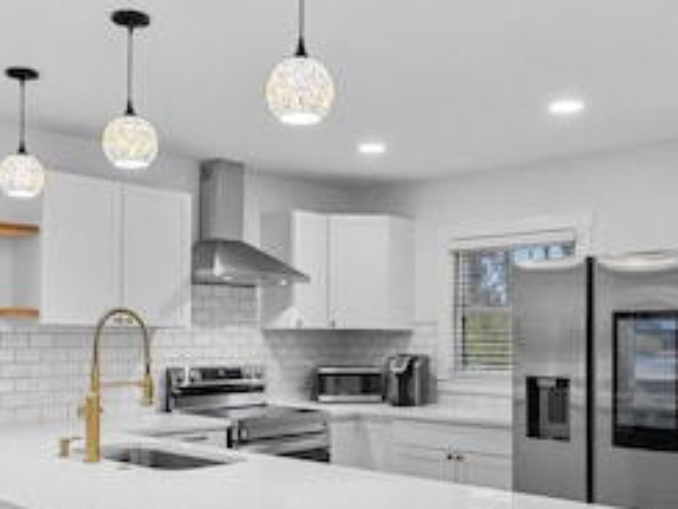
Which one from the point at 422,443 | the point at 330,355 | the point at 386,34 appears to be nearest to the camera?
the point at 386,34

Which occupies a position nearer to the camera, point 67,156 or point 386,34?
point 386,34

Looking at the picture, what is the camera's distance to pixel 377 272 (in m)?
5.63

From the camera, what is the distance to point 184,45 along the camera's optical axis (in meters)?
3.19

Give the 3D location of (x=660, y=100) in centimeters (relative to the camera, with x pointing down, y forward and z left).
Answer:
(-65, 396, -139)

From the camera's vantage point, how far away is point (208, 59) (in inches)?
132

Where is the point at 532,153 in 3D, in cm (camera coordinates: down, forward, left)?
(-55, 504, -108)

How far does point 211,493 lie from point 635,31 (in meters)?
2.08

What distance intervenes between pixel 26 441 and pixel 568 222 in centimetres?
318

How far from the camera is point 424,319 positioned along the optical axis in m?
5.79

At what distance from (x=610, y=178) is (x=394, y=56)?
208cm

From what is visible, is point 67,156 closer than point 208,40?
No

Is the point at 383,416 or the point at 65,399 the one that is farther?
the point at 383,416

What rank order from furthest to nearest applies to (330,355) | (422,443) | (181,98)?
(330,355)
(422,443)
(181,98)

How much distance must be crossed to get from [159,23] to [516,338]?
226 centimetres

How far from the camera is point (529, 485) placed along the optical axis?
419cm

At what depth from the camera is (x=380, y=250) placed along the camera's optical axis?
564cm

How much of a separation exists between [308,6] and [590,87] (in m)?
1.45

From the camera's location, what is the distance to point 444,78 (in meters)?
3.64

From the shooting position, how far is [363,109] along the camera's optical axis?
13.5ft

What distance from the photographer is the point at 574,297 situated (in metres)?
4.09

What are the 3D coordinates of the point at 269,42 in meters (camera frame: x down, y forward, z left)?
(-0.73, 3.16, 0.25)

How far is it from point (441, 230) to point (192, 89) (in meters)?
2.41
